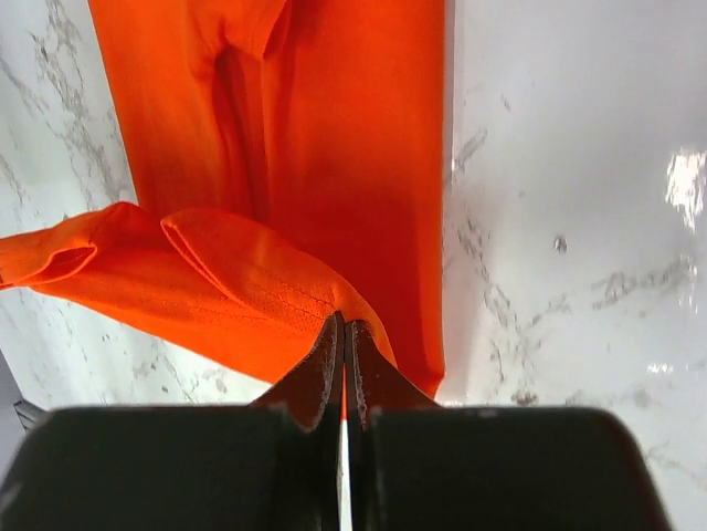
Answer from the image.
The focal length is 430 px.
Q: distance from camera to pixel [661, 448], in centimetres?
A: The camera is 19.0 centimetres from pixel [661, 448].
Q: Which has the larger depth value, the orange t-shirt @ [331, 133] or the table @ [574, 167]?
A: Looks like the orange t-shirt.
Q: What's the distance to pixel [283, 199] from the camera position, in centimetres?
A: That's 23.6 centimetres.
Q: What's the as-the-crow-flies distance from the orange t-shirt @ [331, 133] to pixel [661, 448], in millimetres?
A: roughly 208 millimetres
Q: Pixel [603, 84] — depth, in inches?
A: The camera is 6.1 inches from pixel [603, 84].
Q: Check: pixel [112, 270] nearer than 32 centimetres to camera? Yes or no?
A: Yes
